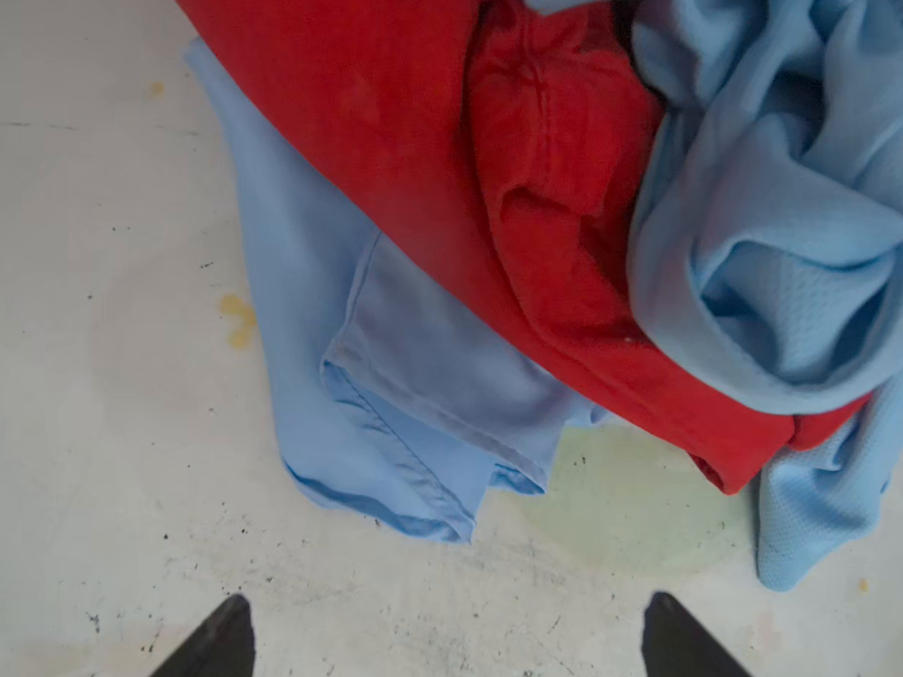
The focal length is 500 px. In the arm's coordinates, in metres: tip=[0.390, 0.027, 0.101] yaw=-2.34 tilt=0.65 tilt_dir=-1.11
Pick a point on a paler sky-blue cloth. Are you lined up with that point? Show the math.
Paler sky-blue cloth: at (417, 413)
Going straight down, the gripper lands at: (387, 532)
Gap right in the image ≈ 0.003 m
Gap up in the image ≈ 0.039 m
Image right, in the arm's axes = (cos(yaw), sin(yaw)) = (cos(-2.34), sin(-2.34)) = (-0.696, -0.718)
Image up, in the arm's axes = (-sin(yaw), cos(yaw)) = (0.718, -0.696)
Move = gap right * image right + gap up * image up = 0.003 * (-0.696, -0.718) + 0.039 * (0.718, -0.696) = (0.026, -0.029) m
Goal = tip + move = (0.390, 0.027) + (0.026, -0.029) = (0.416, -0.002) m
Distance to move = sqrt(0.026^2 + (-0.029)^2) = 0.039 m
Lined up (within 0.02 m)? 0.039 >= 0.02, so no
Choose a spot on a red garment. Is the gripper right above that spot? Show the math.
Red garment: at (334, 12)
Going straight down, the gripper lands at: (387, 532)
Gap right in the image ≈ -0.025 m
Gap up in the image ≈ 0.116 m
Image right, in the arm's axes = (cos(yaw), sin(yaw)) = (cos(-2.34), sin(-2.34)) = (-0.696, -0.718)
Image up, in the arm's axes = (-sin(yaw), cos(yaw)) = (0.718, -0.696)
Move = gap right * image right + gap up * image up = -0.025 * (-0.696, -0.718) + 0.116 * (0.718, -0.696) = (0.101, -0.063) m
Goal = tip + move = (0.390, 0.027) + (0.101, -0.063) = (0.491, -0.036) m
Distance to move = sqrt(0.101^2 + (-0.063)^2) = 0.119 m
Lined up (within 0.02 m)? 0.119 >= 0.02, so no
